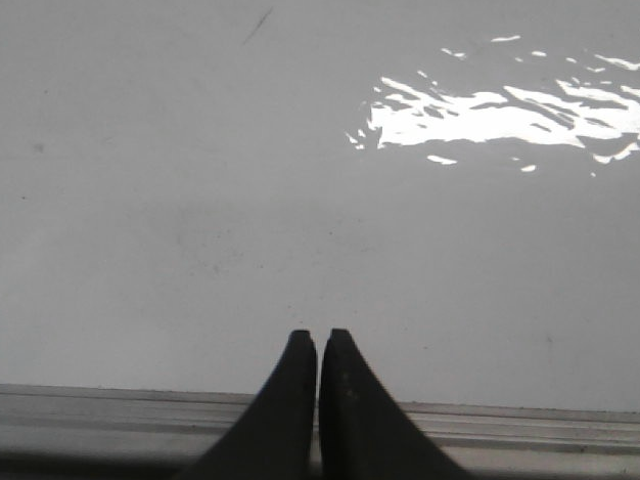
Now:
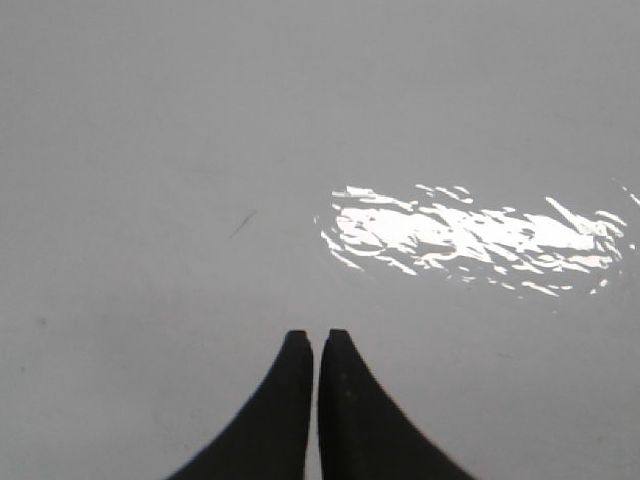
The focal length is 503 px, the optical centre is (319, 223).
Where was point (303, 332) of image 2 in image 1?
on the gripper
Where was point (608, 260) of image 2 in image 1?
out of view
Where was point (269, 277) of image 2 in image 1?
[294, 79]
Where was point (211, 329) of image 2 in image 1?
[230, 142]
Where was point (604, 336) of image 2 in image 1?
out of view
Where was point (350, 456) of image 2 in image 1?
on the gripper
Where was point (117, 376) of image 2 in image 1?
[129, 198]
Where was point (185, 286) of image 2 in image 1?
[196, 95]
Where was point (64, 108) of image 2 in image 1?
out of view
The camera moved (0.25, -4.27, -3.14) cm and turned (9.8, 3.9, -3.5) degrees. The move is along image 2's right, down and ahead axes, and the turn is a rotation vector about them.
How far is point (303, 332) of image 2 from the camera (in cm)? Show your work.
Same point in image 1: it moves with the camera, so can't triangulate
Depth ≈ 10.8 cm
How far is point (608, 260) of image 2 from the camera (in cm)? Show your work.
Same point in image 1: out of view, so can't triangulate
Depth ≈ 21.6 cm
